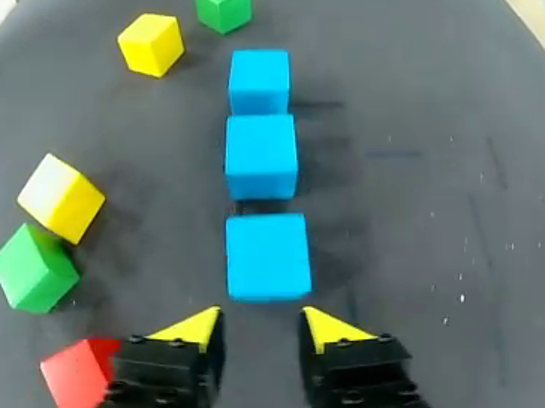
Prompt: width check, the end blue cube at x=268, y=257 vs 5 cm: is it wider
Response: no

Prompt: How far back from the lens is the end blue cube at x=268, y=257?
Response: ~11.4 cm

